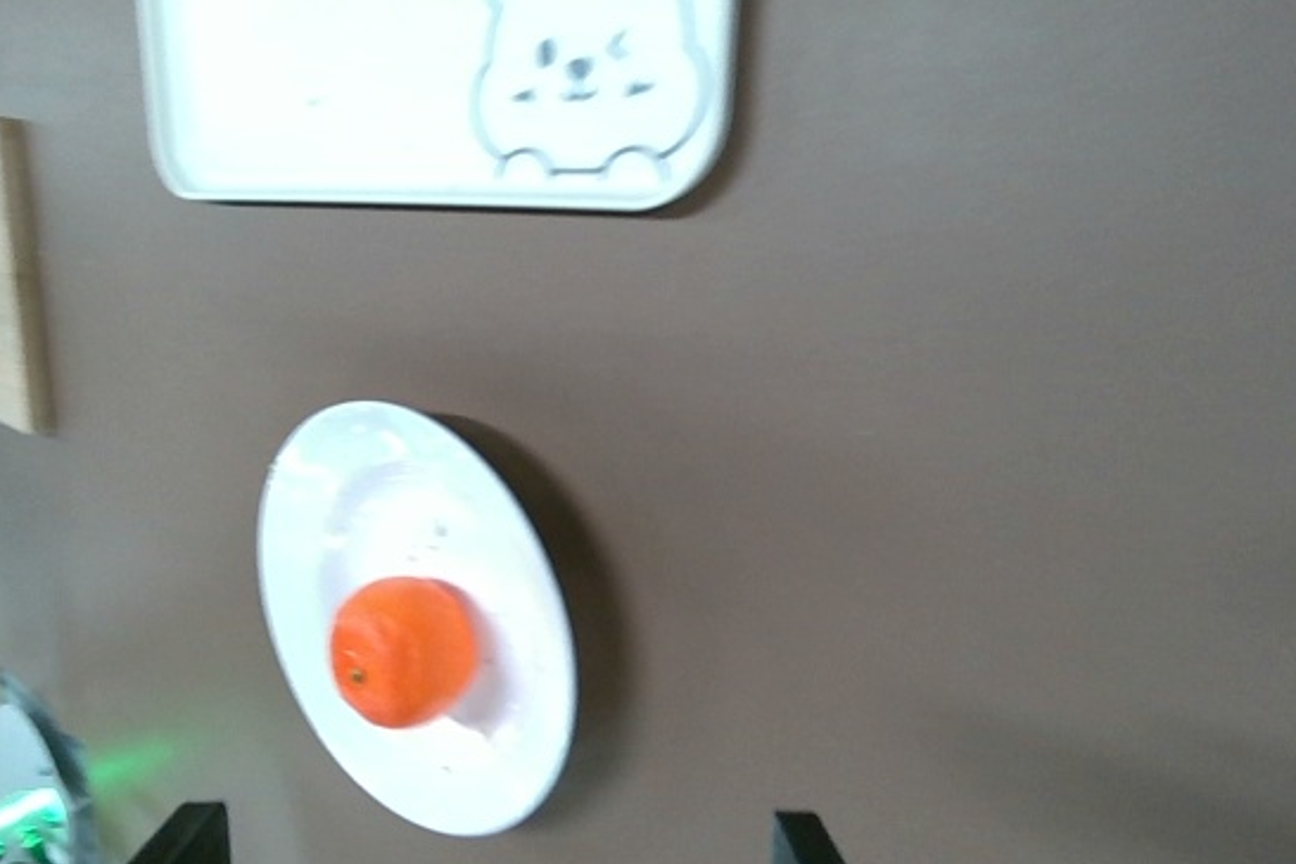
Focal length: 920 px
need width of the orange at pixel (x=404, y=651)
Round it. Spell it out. Three inches
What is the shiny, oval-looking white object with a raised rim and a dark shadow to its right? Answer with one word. Plate
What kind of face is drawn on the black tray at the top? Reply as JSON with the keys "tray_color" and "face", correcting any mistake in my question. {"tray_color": "white, not black", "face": "a winking cartoon animal"}
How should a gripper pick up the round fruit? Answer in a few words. Gently, by its sides, without squashing it.
